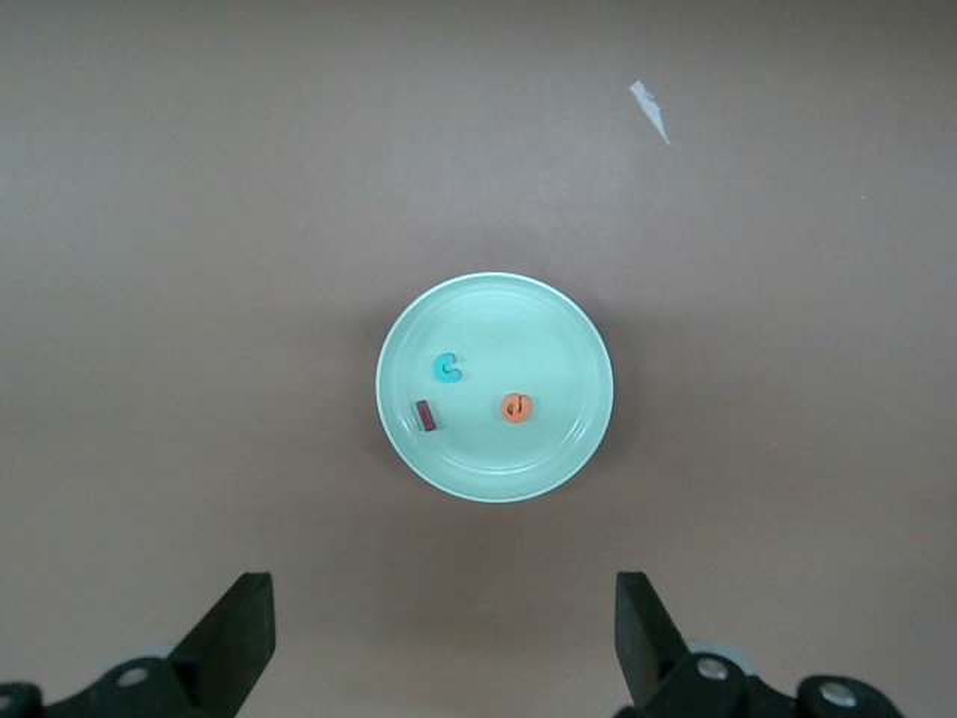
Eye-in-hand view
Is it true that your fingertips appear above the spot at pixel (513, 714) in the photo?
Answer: Yes.
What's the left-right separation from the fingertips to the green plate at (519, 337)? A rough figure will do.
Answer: 4 cm right.
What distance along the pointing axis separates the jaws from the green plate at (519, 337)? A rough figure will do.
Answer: 33 cm.
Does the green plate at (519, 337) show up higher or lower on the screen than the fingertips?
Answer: Higher.
